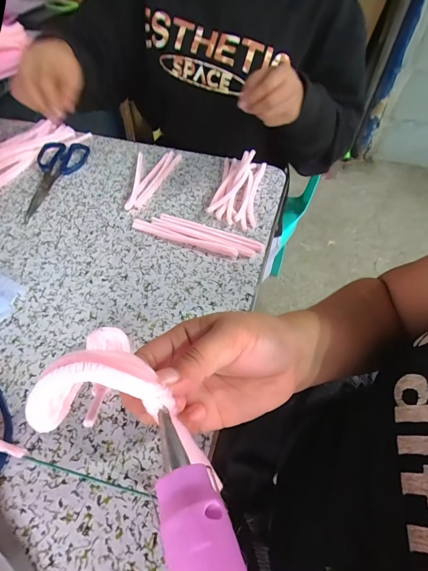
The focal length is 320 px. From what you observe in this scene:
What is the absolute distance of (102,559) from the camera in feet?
0.724

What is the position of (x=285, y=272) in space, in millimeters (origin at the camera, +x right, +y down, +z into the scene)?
(277, -50, 1246)

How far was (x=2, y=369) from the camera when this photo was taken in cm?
30.2

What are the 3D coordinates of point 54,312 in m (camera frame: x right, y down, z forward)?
(-0.170, 0.029, 0.342)

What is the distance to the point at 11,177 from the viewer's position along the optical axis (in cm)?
48.5

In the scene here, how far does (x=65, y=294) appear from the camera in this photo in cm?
35.7

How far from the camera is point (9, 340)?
32.1cm

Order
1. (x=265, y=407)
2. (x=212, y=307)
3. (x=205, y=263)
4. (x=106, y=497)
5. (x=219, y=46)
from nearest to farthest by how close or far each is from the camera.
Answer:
(x=265, y=407) < (x=106, y=497) < (x=212, y=307) < (x=205, y=263) < (x=219, y=46)

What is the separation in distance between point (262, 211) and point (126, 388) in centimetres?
36.7

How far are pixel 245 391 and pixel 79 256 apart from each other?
0.289 metres

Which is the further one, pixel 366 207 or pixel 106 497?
pixel 366 207

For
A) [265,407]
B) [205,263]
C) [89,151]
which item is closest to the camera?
[265,407]

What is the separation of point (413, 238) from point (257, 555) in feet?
4.662

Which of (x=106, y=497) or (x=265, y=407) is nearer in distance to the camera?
(x=265, y=407)

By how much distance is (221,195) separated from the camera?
450 mm

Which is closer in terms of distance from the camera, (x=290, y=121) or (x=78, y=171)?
(x=290, y=121)

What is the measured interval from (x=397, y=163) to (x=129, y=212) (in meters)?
1.642

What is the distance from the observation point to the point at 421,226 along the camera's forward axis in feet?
4.637

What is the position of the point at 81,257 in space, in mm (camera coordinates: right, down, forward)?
(-161, -35, 391)

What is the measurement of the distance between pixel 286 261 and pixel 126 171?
34.61 inches

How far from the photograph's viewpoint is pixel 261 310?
1.171m

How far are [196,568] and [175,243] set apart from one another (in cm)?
34.4

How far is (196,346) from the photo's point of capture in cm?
16.3
